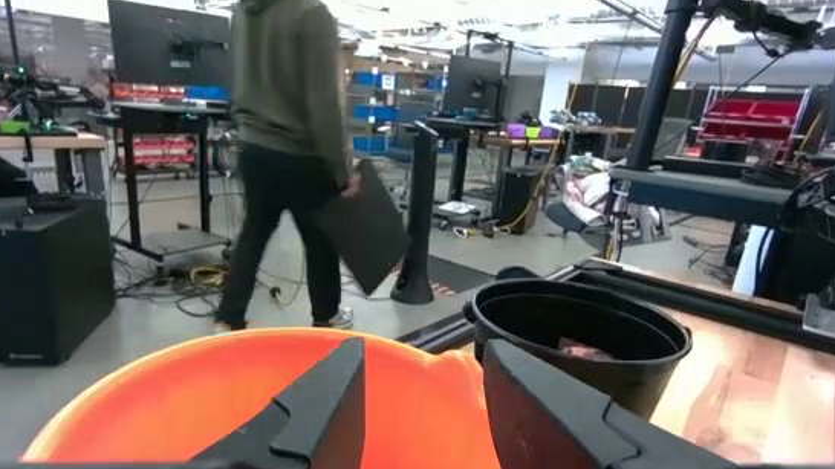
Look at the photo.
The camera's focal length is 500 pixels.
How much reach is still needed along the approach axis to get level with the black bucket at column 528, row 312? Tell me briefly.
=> 28.4 centimeters from the fingertips.
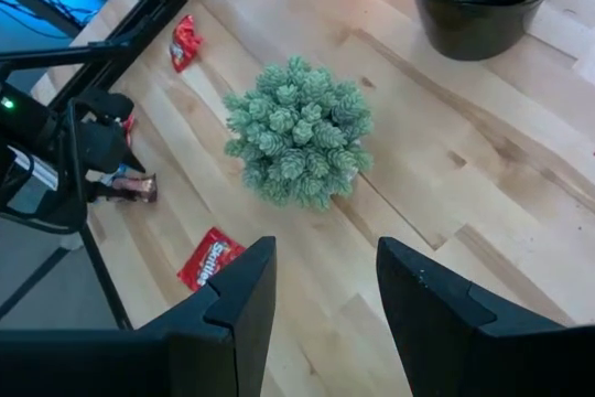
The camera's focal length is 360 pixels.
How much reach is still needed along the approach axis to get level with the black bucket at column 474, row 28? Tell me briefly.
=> 26.6 centimeters from the fingertips.
